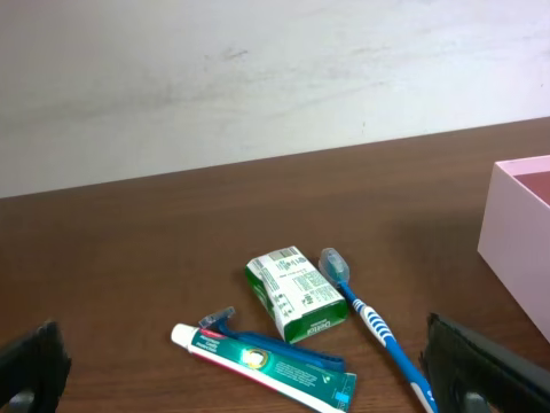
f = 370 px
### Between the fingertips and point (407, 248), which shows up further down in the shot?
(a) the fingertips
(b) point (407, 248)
a

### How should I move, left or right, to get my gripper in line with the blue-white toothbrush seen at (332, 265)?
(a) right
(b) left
a

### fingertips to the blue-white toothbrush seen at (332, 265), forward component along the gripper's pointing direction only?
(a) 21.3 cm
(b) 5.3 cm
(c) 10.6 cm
a

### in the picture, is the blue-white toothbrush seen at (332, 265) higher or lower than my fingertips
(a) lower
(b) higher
b

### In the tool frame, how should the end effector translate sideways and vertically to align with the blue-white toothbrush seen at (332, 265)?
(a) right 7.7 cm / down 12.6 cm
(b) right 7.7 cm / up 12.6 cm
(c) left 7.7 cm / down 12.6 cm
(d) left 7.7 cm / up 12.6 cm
a

